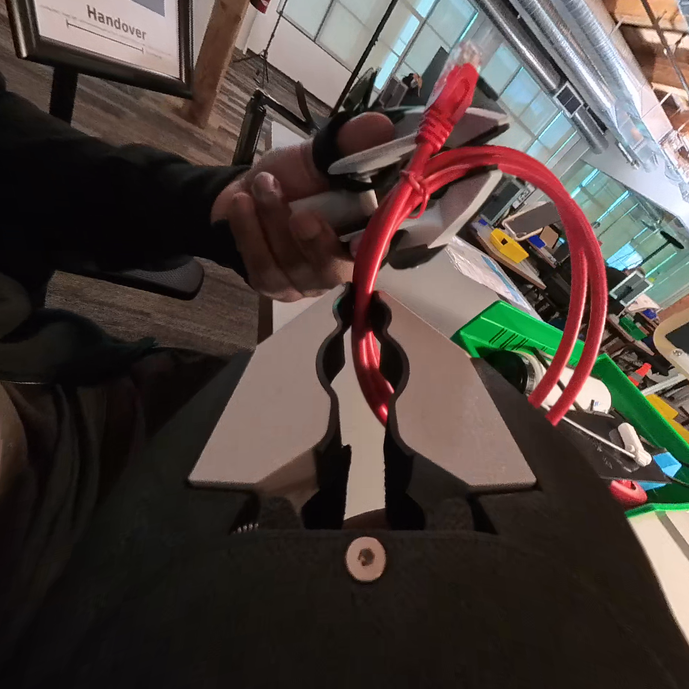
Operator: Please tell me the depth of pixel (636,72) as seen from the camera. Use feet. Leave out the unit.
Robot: 13.2
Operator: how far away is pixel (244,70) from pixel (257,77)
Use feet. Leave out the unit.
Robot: 0.6
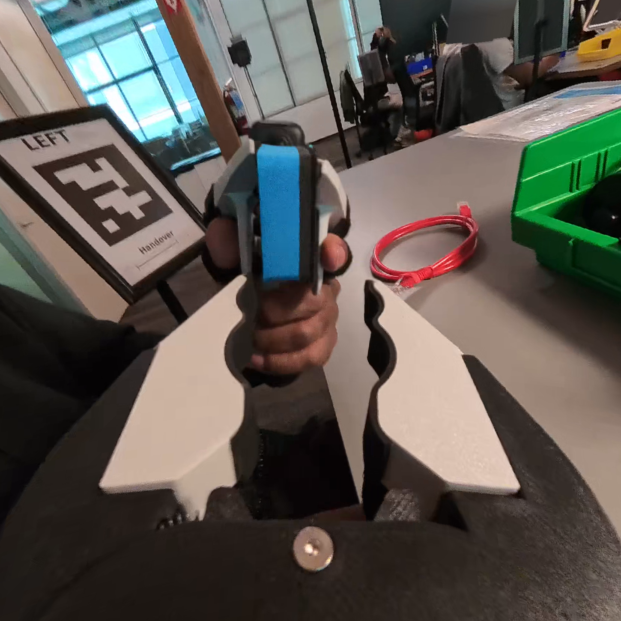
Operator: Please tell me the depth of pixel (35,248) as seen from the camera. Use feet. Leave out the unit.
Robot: 6.9
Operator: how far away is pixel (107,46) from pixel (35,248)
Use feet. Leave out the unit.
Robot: 13.5
